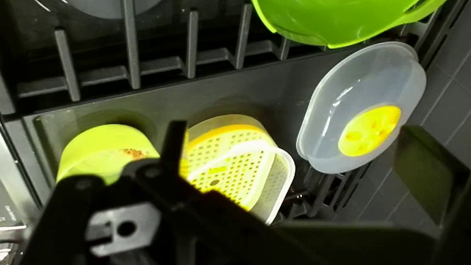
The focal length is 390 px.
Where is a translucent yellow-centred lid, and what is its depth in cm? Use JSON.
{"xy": [369, 127], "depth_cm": 54.6}
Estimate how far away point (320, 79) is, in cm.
51.4
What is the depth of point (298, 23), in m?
0.327
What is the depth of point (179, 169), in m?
0.125
